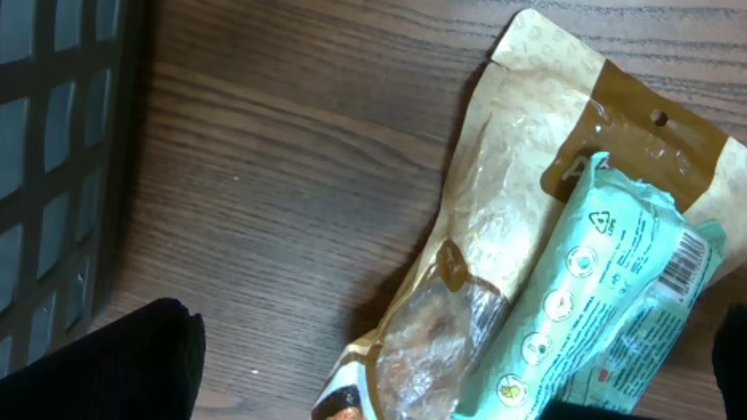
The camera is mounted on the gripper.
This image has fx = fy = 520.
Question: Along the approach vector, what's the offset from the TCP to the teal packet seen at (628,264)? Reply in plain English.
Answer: Counting only the direction the gripper points, the teal packet seen at (628,264) is ahead of the jaw tips by 8.9 centimetres.

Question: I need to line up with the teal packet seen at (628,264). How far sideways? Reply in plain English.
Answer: Seen from the wrist camera, the teal packet seen at (628,264) is offset from the fingertips by 7.3 centimetres to the right.

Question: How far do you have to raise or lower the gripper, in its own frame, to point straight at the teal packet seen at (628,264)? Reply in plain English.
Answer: The up/down move of the end effector in its own frame that lines it up with the teal packet seen at (628,264) is 5.7 centimetres down.

